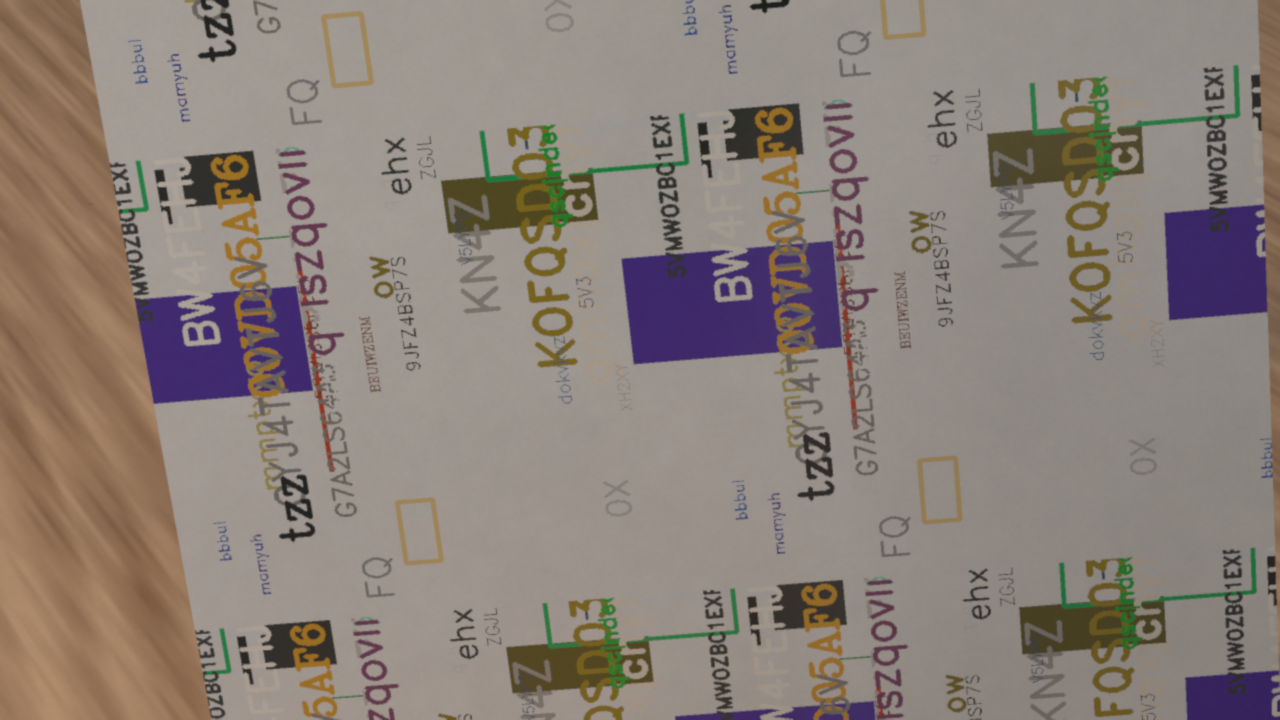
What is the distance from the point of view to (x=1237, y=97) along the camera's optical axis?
2.033 feet

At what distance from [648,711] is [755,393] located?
0.221 feet

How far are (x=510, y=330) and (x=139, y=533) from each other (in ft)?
1.17

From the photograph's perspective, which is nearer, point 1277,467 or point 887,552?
point 887,552

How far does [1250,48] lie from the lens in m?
0.62

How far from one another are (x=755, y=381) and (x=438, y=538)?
0.06 m

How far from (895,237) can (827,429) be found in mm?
38

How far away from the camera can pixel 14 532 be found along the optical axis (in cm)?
98.7

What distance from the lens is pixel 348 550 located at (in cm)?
66.2

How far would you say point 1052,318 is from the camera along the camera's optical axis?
0.64m

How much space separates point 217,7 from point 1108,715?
0.20m

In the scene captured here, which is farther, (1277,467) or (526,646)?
(1277,467)

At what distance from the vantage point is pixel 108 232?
1.15 meters

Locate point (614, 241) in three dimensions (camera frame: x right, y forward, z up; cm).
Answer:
(-0.4, 63.4, 2.0)

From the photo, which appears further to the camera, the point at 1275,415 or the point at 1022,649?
the point at 1275,415

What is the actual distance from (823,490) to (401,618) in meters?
0.08

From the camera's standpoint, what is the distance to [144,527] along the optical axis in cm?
98.2

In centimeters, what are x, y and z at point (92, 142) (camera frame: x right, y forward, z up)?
(-17.8, 122.0, 7.1)

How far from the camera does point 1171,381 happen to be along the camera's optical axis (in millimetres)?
644

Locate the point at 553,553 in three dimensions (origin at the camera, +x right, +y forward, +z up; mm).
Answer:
(-15, 662, -34)

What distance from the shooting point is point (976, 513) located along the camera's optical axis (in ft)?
2.15
